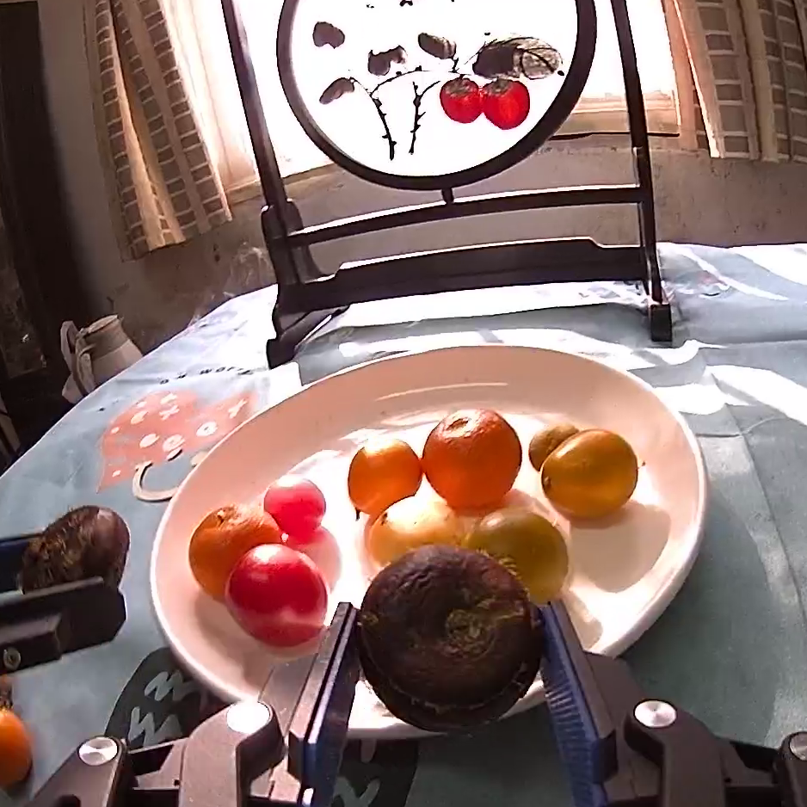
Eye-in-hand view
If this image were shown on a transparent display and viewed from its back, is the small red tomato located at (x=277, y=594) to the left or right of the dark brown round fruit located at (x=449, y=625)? Right.
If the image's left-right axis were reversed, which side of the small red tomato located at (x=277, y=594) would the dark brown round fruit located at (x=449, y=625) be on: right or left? Left.
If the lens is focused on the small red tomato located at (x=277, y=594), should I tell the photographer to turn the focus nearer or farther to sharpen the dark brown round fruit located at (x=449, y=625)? Nearer.
